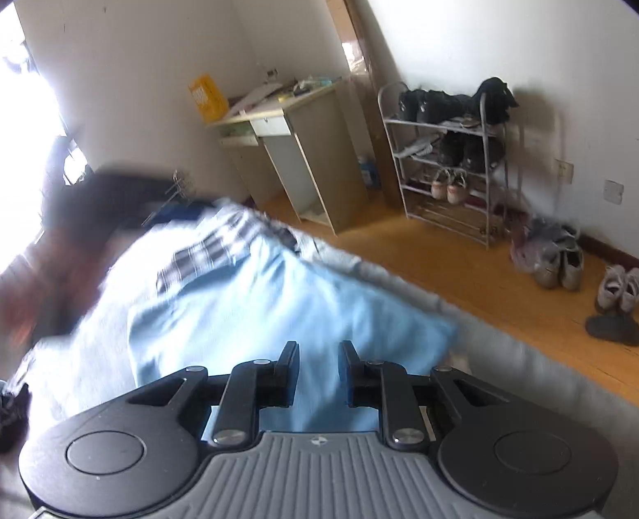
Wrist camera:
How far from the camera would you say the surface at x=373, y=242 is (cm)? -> 137.1 centimeters
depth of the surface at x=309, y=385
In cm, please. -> 17.7 centimeters
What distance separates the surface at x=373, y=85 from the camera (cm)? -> 114.5 centimeters
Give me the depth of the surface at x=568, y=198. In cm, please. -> 87.2 centimeters
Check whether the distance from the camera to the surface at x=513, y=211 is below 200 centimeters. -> yep
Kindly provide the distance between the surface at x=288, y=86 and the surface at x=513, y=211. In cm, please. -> 122.5 centimeters
